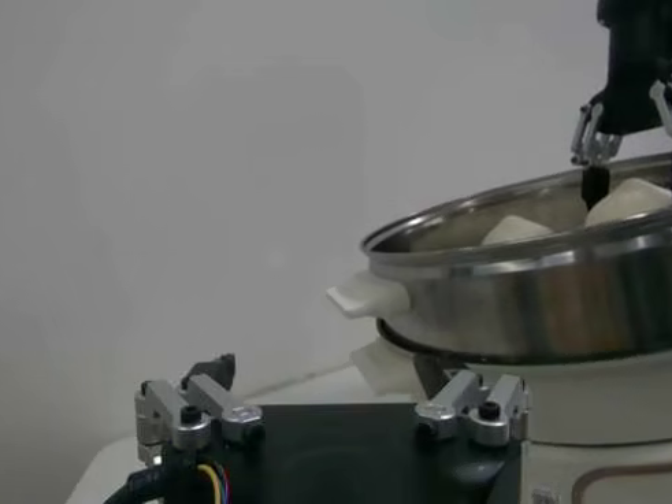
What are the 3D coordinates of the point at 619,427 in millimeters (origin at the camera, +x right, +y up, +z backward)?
(157, -98, -260)

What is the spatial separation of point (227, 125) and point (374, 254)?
38.7cm

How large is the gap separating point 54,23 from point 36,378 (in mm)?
490

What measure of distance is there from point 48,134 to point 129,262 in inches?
7.92

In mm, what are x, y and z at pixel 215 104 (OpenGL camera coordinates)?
(-170, 206, -619)

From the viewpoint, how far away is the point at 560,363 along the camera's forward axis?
25.4cm

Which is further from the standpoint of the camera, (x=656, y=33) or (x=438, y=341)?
(x=656, y=33)

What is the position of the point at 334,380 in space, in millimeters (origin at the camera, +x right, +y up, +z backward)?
(-3, -188, -663)

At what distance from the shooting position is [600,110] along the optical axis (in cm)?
41.7

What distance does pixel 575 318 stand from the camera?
0.249 meters

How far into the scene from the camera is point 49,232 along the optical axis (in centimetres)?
59.3

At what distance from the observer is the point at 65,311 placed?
1.998ft

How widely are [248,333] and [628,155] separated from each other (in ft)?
2.170

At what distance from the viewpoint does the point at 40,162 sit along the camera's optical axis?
580 millimetres

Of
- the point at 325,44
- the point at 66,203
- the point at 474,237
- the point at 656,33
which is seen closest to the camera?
the point at 656,33

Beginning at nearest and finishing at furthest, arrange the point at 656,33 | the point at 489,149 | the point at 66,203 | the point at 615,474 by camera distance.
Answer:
the point at 615,474 < the point at 656,33 < the point at 66,203 < the point at 489,149

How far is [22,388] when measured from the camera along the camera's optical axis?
60.9 cm

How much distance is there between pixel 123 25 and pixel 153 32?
40 mm

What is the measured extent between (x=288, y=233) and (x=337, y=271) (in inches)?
3.75

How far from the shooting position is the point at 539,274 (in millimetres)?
249

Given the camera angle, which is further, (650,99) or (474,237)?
(474,237)

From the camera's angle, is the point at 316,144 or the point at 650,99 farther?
the point at 316,144

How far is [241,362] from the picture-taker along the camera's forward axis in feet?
2.202
